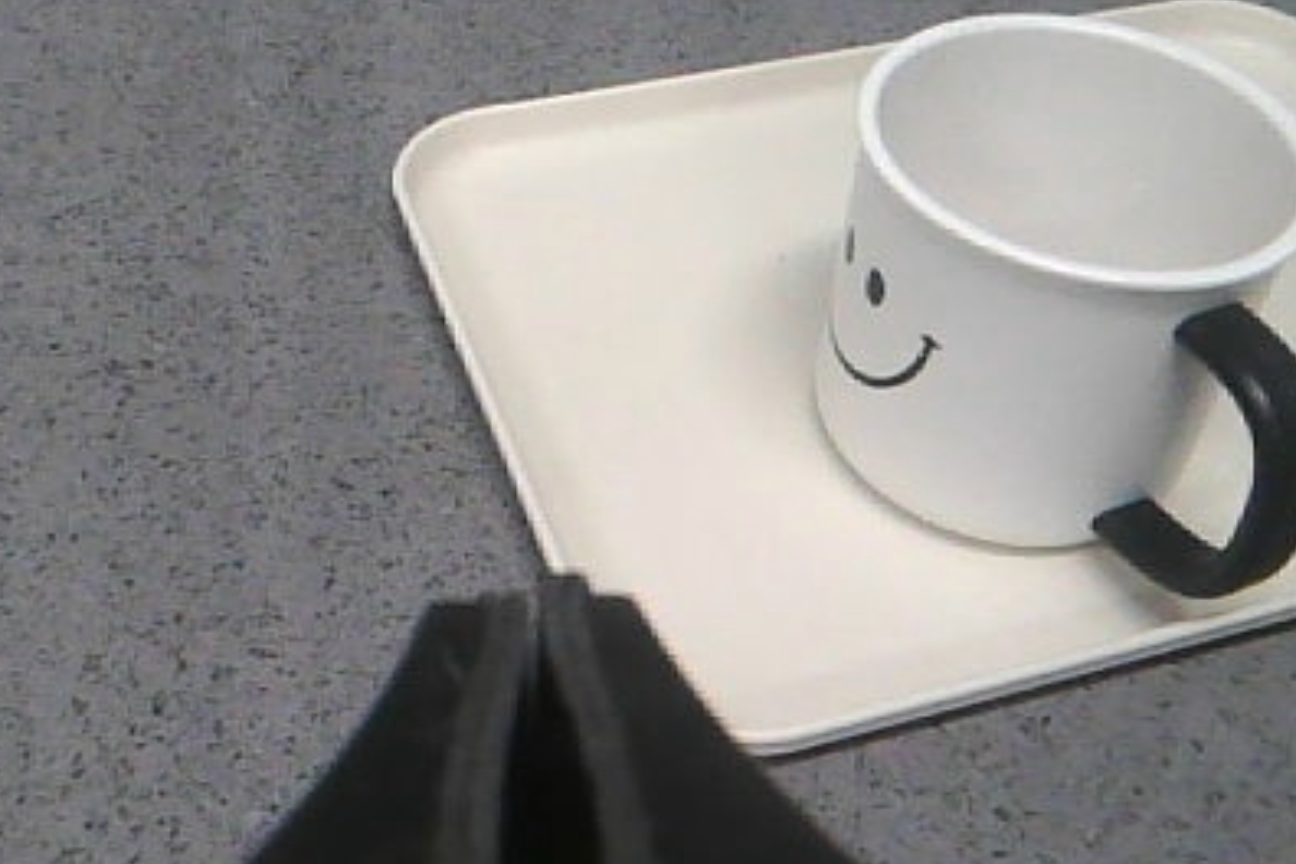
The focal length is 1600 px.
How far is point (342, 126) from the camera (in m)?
0.475
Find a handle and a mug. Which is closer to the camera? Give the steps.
Handle: at (1251, 361), depth ≈ 29.3 cm
Mug: at (1075, 207), depth ≈ 37.1 cm
Depths: 29.3 < 37.1
Answer: handle
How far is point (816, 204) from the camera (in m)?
0.451
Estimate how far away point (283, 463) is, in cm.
37.3
